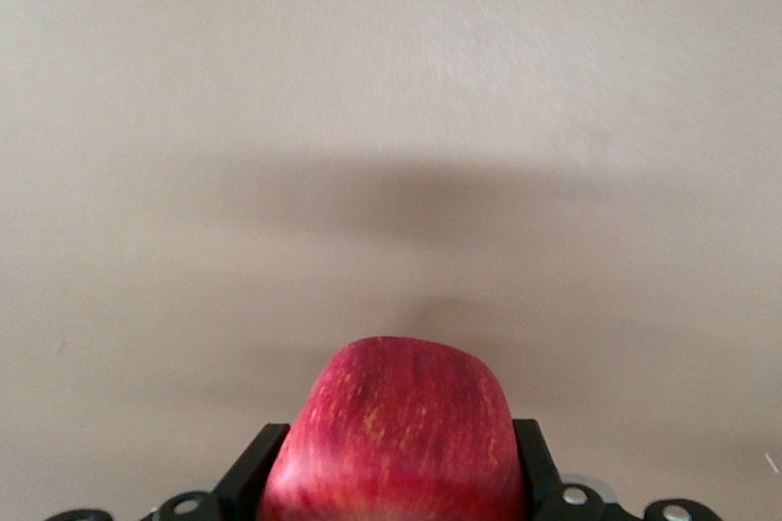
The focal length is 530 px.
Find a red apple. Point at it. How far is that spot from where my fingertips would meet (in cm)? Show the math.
Where the fingertips would meet: pixel (401, 444), depth ≈ 16.4 cm
Red apple: pixel (395, 471), depth ≈ 10.7 cm
Forward = object depth − fingertip depth = 10.7 − 16.4 = -5.7 cm
Right of the fingertips ≈ 0.2 cm
Down from the fingertips ≈ -1.6 cm
Straight-line distance = √(forward² + right² + down²) = √((-5.7)² + 0.2² + (-1.6)²) = 5.9 cm
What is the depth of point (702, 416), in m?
0.237
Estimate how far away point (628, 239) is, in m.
0.221
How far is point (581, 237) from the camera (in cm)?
22.2
